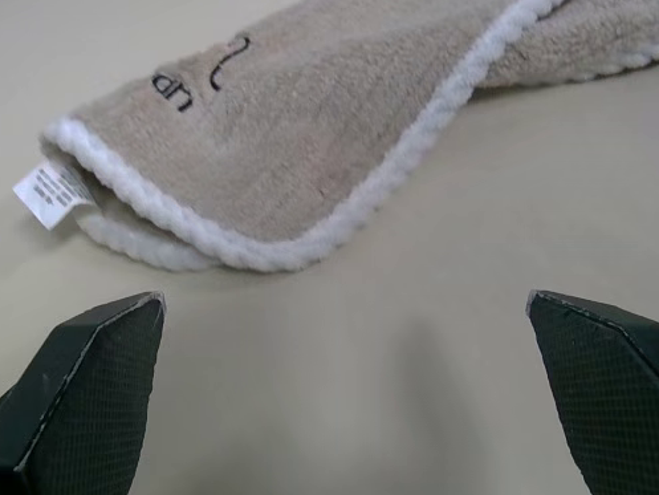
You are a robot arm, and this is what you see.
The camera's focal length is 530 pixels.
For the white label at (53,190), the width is 2.2 centimetres.
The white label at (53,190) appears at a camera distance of 18.6 centimetres.
